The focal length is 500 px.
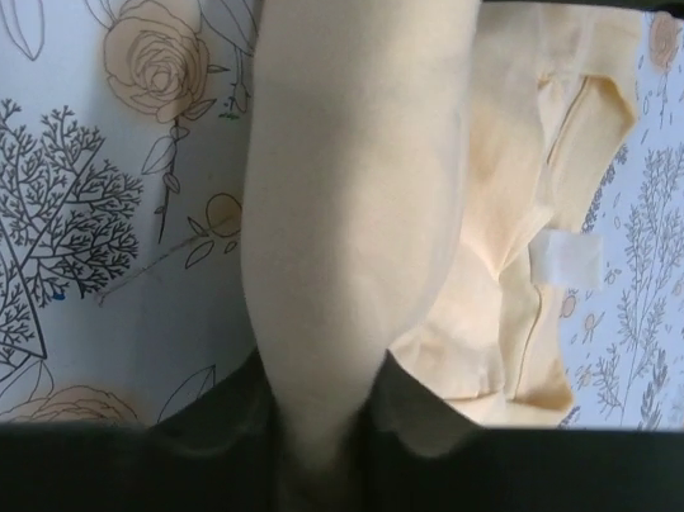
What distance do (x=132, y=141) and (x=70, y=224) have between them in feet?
0.09

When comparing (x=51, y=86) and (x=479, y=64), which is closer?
(x=51, y=86)

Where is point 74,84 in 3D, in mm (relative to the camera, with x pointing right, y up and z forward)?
(-63, 41, 117)

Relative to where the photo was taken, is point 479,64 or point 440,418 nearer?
point 440,418

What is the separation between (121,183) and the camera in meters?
0.13

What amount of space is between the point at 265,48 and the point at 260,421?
0.08 meters

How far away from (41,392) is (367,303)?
88 mm

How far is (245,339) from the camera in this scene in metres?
0.15

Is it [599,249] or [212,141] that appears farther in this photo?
[599,249]

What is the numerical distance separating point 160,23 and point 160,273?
64 millimetres

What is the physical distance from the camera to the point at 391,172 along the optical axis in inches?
4.18

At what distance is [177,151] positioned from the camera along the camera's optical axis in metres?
0.13

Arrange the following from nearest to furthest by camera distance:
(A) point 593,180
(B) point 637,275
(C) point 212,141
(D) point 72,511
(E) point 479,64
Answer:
(D) point 72,511, (C) point 212,141, (E) point 479,64, (A) point 593,180, (B) point 637,275

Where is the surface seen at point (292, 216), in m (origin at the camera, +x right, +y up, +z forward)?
(-0.010, 0.008, 0.101)

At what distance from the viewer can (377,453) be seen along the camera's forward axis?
0.252ft

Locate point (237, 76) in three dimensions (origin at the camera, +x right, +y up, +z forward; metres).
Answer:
(-0.029, 0.050, 0.138)

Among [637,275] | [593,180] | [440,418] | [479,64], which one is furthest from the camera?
[637,275]

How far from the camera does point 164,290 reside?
5.38 inches

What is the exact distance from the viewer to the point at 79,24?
0.378 feet

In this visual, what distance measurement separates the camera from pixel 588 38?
8.00 inches

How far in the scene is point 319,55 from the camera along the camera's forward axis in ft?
0.34

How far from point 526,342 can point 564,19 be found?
0.13 meters

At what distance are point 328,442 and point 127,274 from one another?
0.231ft
